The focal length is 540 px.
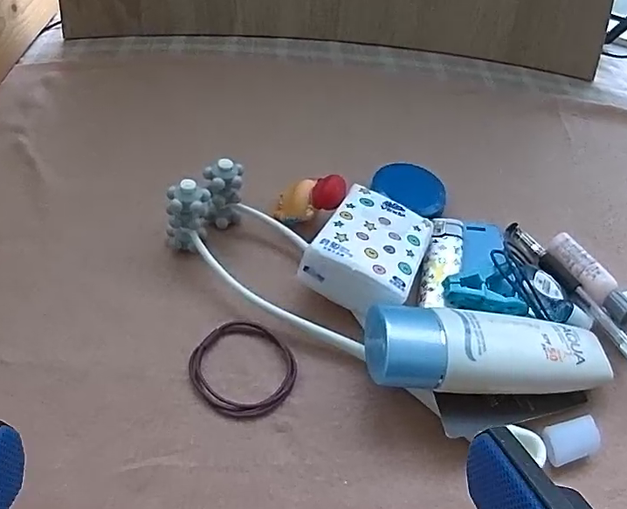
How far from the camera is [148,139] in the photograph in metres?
0.37

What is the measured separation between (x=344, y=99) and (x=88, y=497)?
0.34 metres

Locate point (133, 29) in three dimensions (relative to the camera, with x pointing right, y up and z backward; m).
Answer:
(-0.169, 0.220, -0.469)

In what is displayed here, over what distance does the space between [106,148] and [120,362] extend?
17.4 centimetres

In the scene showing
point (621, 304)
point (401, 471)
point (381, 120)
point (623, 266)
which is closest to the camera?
point (401, 471)

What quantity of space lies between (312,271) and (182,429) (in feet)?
0.33

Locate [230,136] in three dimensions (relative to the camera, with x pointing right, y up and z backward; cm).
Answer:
(-5.8, 8.5, -37.9)

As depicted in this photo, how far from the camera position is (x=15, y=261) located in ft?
0.94

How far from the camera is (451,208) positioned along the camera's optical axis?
35.2 centimetres

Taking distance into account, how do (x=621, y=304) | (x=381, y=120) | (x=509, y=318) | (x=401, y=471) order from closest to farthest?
1. (x=401, y=471)
2. (x=509, y=318)
3. (x=621, y=304)
4. (x=381, y=120)

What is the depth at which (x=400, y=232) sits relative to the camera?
11.48 inches

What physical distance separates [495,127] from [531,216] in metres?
0.10

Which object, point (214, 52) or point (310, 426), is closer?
point (310, 426)

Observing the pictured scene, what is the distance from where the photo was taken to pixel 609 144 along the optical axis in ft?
1.42

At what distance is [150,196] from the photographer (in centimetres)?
33.2

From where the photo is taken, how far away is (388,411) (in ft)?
0.84

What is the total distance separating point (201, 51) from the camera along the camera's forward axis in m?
0.46

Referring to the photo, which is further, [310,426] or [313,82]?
[313,82]

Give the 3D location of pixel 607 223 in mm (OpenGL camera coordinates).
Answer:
(223, 24, -363)

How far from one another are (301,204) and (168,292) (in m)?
0.09

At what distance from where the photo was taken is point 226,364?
0.26 meters

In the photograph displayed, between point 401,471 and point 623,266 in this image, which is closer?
point 401,471

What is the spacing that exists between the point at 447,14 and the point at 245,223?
1.019 ft
